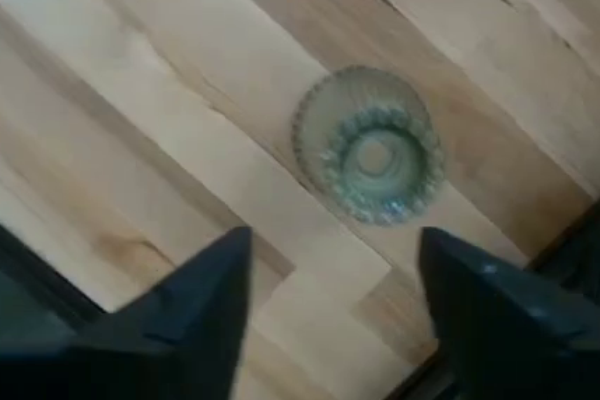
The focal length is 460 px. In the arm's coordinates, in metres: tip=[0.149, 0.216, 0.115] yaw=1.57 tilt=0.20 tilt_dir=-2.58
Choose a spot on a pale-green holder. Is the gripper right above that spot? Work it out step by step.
Pale-green holder: at (369, 164)
Spot straight below the gripper: (349, 153)
Error right in the picture ≈ 0.011 m
Error up in the picture ≈ -0.006 m
Picture right, in the arm's axes = (cos(yaw), sin(yaw)) = (cos(1.57), sin(1.57)) = (0.001, 1.000)
Picture up, in the arm's axes = (-sin(yaw), cos(yaw)) = (-1.000, 0.001)
Move = error right × picture right + error up × picture up = 0.011 × (0.001, 1.000) + (-0.006) × (-1.000, 0.001) = (0.006, 0.011) m
New position = tip + move = (0.149, 0.216) + (0.006, 0.011) = (0.155, 0.227) m
Length of the move = √(0.006² + 0.011²) = 0.013 m
Lined up (within 0.02 m)? 0.013 < 0.02, so yes
